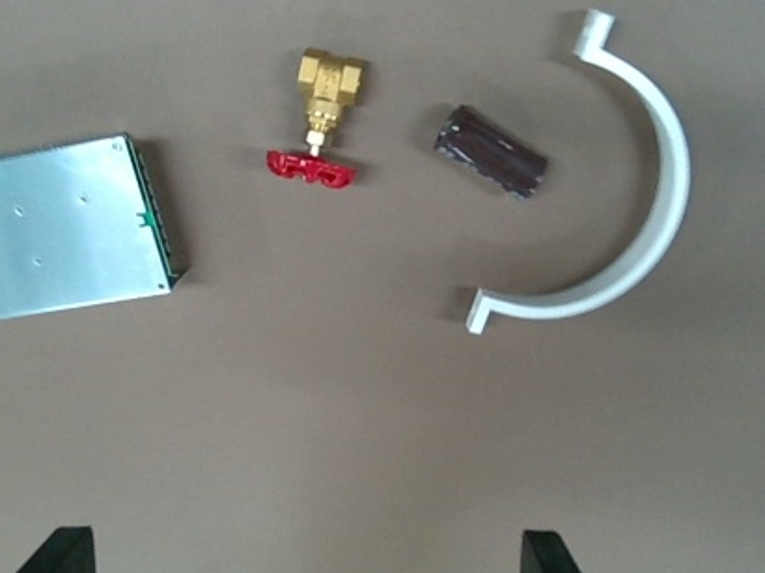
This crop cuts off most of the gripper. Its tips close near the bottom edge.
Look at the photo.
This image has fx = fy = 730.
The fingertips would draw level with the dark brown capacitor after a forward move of 26.3 cm.
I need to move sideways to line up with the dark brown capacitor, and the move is 8.9 cm right.
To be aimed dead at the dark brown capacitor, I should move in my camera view up.
